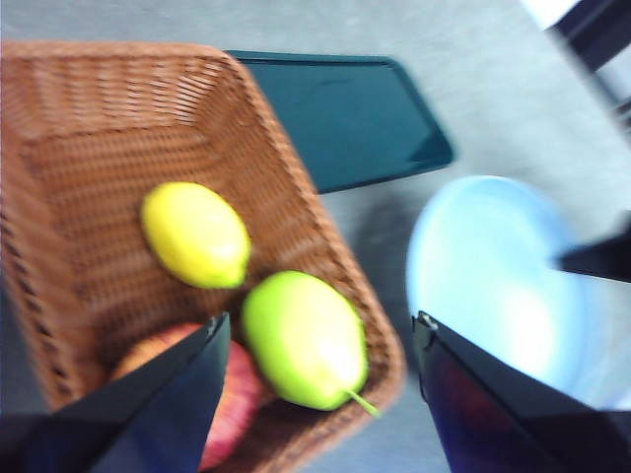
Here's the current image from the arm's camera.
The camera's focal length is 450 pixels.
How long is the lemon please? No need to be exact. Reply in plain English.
From one end to the other, the lemon is roughly 0.08 metres.
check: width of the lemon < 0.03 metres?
no
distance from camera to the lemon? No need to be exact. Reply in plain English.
The lemon appears at a camera distance of 0.28 metres.
